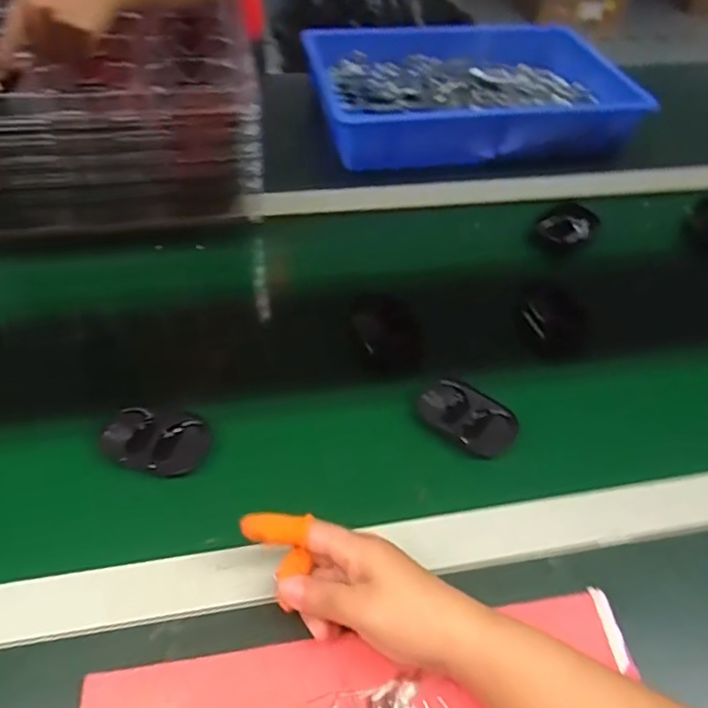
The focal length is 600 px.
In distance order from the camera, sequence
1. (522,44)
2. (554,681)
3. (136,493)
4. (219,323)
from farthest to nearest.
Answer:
(522,44), (219,323), (136,493), (554,681)

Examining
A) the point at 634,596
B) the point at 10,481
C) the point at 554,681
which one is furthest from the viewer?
the point at 10,481

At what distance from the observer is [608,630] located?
1.338 ft

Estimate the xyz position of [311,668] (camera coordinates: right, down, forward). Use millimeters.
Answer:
(-27, 200, 382)

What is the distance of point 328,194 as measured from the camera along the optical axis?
0.736 meters

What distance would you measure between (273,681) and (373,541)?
107mm

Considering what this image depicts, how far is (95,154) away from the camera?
59.6 cm

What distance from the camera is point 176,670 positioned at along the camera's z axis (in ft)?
1.227

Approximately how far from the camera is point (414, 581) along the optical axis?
1.186 ft

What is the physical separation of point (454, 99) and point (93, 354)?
0.612m

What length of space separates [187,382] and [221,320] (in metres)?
0.101

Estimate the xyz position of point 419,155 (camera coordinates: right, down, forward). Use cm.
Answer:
(8.4, -25.6, 77.2)

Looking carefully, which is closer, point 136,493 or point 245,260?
point 136,493

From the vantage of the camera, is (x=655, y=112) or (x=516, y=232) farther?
(x=655, y=112)

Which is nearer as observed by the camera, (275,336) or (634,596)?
(634,596)

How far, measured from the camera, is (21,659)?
1.260 ft

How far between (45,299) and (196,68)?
0.328m

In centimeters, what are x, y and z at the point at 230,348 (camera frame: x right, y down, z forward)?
(-16.6, -0.7, 80.6)

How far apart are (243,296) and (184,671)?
1.612 feet

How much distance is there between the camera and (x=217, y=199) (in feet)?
2.266

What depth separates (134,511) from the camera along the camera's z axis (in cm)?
62.8

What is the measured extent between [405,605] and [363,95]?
76.1 centimetres

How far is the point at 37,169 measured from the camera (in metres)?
0.584
